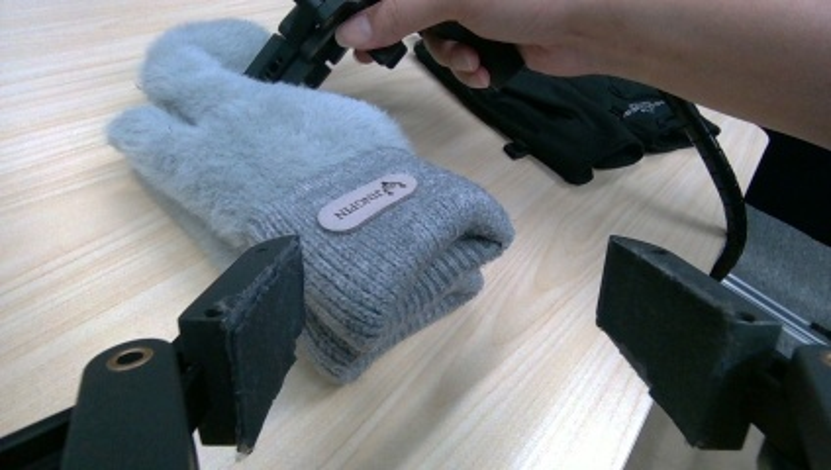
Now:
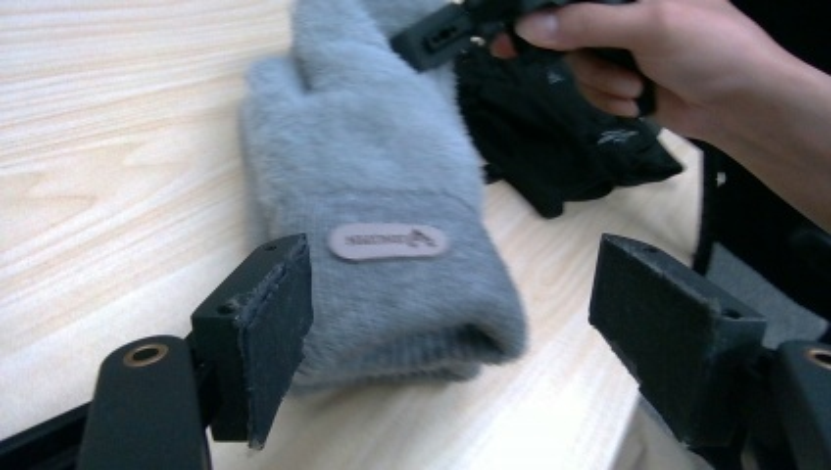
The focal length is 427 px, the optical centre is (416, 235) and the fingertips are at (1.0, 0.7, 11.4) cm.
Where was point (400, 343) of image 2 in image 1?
[427, 274]
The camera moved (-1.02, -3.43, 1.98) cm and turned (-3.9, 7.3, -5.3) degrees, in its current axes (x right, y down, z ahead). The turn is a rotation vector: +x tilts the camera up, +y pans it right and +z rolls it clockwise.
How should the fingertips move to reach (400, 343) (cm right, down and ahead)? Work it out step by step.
In image 1: (427, 274)
Lens distortion: small
Corrected for the turn = (427, 274) rotated by (3.9, -7.3, 5.3) degrees = (370, 243)
Disparity in y = 243 - 343 = -100 px
Pixels from centre = 243 - 235 = 8 px
Depth = (focal length × move down - pixels from centre × move ahead) / disparity = (427 × (-3.43) - 8 × 1.98) / (-100) = (-1464.61 - 15.84) / (-100) = -1480.45 / (-100) = 14.8 cm
Right of the camera = (x - centre x) × depth / focal length = (400 - 416) × 14.8 / 427 = -0.6 cm
Down from the camera = (y - centre y) × depth / focal length = (343 - 235) × 14.8 / 427 = 3.7 cm
Offset = (right, down, depth) - fingertips = (-0.6, 3.7, 14.8) - (1.0, 0.7, 11.4) = (-1.6, 3.0, 3.4) cm
If I closed now, would that point be between the fingertips? no
